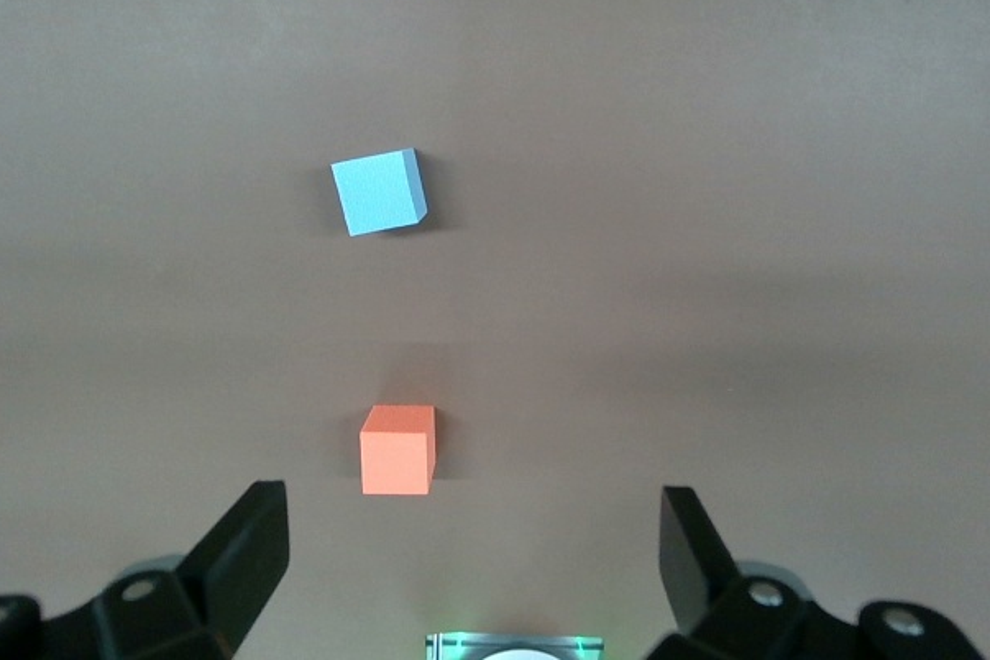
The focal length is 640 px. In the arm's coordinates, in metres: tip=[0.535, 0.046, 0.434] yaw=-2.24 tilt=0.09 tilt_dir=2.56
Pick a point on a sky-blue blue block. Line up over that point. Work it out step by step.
Sky-blue blue block: at (380, 187)
Going straight down, the gripper lands at: (500, 237)
Gap right in the picture ≈ -0.096 m
Gap up in the picture ≈ 0.053 m
Picture right, in the arm's axes = (cos(yaw), sin(yaw)) = (cos(-2.24), sin(-2.24)) = (-0.620, -0.784)
Picture up, in the arm's axes = (-sin(yaw), cos(yaw)) = (0.784, -0.620)
Move = gap right × picture right + gap up × picture up = -0.096 × (-0.620, -0.784) + 0.053 × (0.784, -0.620) = (0.101, 0.042) m
New position = tip + move = (0.535, 0.046) + (0.101, 0.042) = (0.636, 0.088) m
Distance to move = √(0.101² + 0.042²) = 0.109 m
Lined up to begin with (within 0.02 m)? 0.109 ≥ 0.02, so no
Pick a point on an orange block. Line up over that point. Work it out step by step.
Orange block: at (398, 434)
Going straight down, the gripper lands at: (500, 237)
Gap right in the picture ≈ -0.096 m
Gap up in the picture ≈ -0.170 m
Picture right, in the arm's axes = (cos(yaw), sin(yaw)) = (cos(-2.24), sin(-2.24)) = (-0.620, -0.784)
Picture up, in the arm's axes = (-sin(yaw), cos(yaw)) = (0.784, -0.620)
Move = gap right × picture right + gap up × picture up = -0.096 × (-0.620, -0.784) + (-0.170) × (0.784, -0.620) = (-0.074, 0.181) m
New position = tip + move = (0.535, 0.046) + (-0.074, 0.181) = (0.461, 0.227) m
Distance to move = √((-0.074)² + 0.181²) = 0.196 m
Lined up to begin with (within 0.02 m)? 0.196 ≥ 0.02, so no
